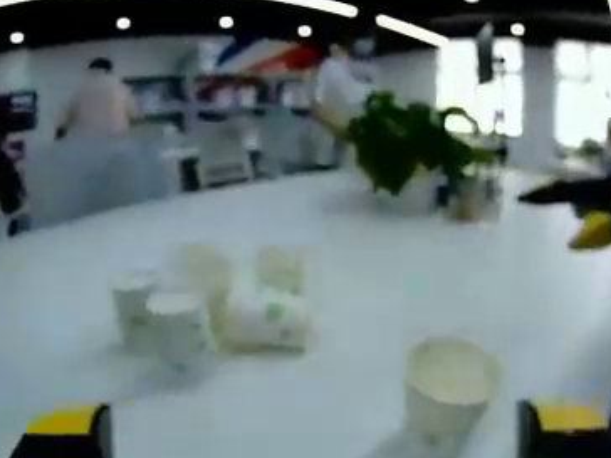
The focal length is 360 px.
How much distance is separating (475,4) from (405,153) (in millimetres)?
4992

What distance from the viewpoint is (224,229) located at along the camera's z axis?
80.2 centimetres

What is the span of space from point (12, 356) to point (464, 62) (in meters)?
6.411

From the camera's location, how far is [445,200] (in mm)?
899

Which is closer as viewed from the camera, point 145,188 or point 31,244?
point 31,244

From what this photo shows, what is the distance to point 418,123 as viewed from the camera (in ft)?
2.534

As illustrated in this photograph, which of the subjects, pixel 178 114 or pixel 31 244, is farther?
pixel 178 114

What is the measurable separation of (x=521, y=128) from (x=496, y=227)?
509.9 centimetres

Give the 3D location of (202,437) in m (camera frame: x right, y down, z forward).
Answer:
(-0.086, 0.170, 0.250)

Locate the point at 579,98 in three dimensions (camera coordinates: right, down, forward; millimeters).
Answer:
(3986, -2003, 3836)

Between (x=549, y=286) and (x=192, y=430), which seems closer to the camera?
(x=192, y=430)

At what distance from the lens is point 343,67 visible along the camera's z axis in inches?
65.38

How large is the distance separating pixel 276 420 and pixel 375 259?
0.382 meters

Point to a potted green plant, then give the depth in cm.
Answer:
(407, 145), 77.9 cm

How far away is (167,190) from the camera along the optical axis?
1.123m

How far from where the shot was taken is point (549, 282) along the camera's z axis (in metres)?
0.493

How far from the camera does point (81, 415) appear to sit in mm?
80

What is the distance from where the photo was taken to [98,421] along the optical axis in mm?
80
